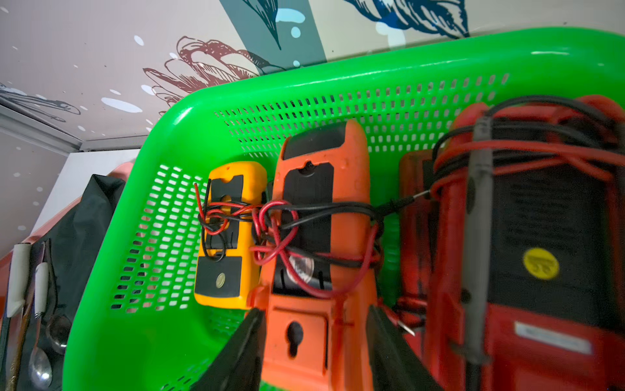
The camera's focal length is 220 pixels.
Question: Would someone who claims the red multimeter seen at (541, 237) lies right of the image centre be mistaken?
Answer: no

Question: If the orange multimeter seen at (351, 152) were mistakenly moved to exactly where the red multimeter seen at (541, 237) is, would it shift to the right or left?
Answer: right

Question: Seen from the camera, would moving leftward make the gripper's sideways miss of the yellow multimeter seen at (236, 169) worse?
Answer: no

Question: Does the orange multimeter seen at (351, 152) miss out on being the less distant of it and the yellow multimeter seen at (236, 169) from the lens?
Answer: no

